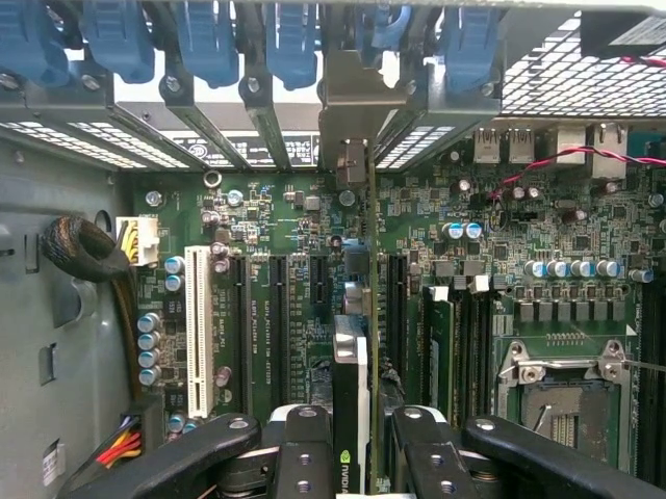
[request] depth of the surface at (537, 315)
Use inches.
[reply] Around 8.6 inches.
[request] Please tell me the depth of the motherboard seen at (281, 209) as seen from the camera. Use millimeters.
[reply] Looks like 214 millimeters.
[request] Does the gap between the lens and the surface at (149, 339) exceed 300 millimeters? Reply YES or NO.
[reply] NO.
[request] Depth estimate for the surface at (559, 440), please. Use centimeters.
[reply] The depth is 22.5 centimeters.
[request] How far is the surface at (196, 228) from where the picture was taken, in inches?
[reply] Maybe 8.4 inches.
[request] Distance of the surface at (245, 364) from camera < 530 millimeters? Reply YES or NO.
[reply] YES.
